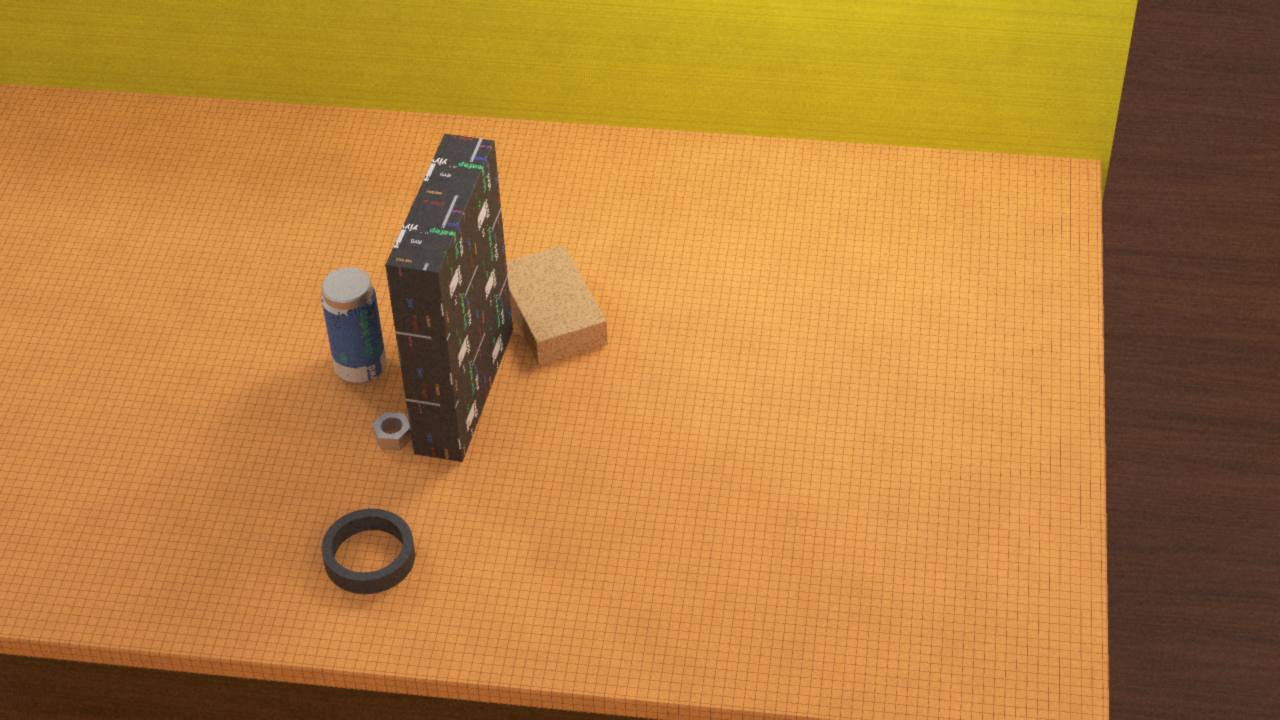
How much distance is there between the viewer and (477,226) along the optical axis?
2.327m

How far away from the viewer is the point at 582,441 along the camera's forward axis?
7.991 ft

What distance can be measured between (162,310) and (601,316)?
0.533m

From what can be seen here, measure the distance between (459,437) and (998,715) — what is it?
0.656m

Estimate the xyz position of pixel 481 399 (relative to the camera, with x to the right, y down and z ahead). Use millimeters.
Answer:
(-180, 45, 2459)

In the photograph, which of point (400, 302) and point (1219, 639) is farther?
point (1219, 639)

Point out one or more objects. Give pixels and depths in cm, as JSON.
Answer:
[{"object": "nut", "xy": [392, 424], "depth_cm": 244.9}]

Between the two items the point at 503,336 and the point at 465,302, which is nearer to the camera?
the point at 465,302

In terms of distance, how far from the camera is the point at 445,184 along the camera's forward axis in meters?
2.295

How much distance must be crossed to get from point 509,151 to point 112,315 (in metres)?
0.543

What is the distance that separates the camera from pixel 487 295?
2.414 metres

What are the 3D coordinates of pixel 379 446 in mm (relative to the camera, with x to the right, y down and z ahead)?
(-292, 97, 2435)

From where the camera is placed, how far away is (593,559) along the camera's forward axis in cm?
232.0

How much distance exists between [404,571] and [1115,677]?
1.205 metres

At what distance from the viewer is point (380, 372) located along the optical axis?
2505mm

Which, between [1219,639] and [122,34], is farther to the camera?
[1219,639]

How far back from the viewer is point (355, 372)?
2485 millimetres

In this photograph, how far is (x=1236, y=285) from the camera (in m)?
3.577
